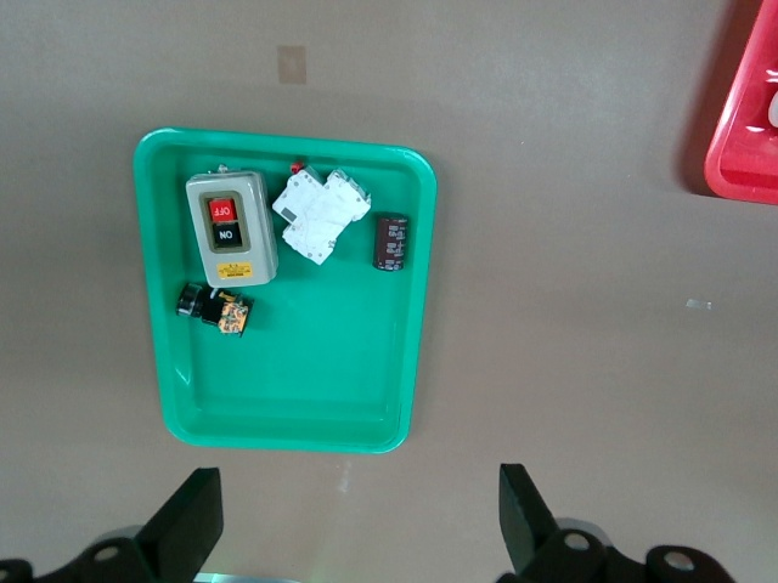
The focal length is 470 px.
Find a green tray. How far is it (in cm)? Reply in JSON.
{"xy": [317, 377], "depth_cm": 52.2}
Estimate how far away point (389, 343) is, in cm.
50.6
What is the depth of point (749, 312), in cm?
50.5
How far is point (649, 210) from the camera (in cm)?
46.3
